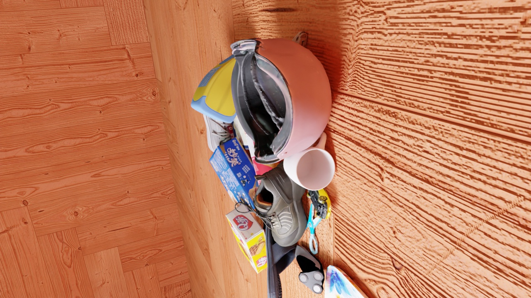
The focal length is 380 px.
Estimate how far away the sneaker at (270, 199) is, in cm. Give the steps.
Opposite edges: (255, 177), (306, 220)
Actual size across the line of sight ≈ 15.1 cm
Apparent size = √((306 - 255)² + (220 - 177)²) = 67 px
Depth = focal length × actual size / apparent size = 380 × 15.1 / 67 = 85.6 cm
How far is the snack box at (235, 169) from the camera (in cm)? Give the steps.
Opposite edges: (217, 147), (254, 208)
Actual size across the line of sight ≈ 21.3 cm
Apparent size = √((254 - 217)² + (208 - 147)²) = 71 px
Depth = focal length × actual size / apparent size = 380 × 21.3 / 71 = 114.0 cm
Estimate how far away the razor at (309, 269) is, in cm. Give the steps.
Opposite edges: (297, 245), (320, 293)
Actual size across the line of sight ≈ 12.4 cm
Apparent size = √((320 - 297)² + (293 - 245)²) = 53 px
Depth = focal length × actual size / apparent size = 380 × 12.4 / 53 = 88.9 cm
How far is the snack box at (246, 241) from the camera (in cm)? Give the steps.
Opposite edges: (233, 209), (266, 268)
Actual size across the line of sight ≈ 19.8 cm
Apparent size = √((266 - 233)² + (268 - 209)²) = 68 px
Depth = focal length × actual size / apparent size = 380 × 19.8 / 68 = 110.6 cm
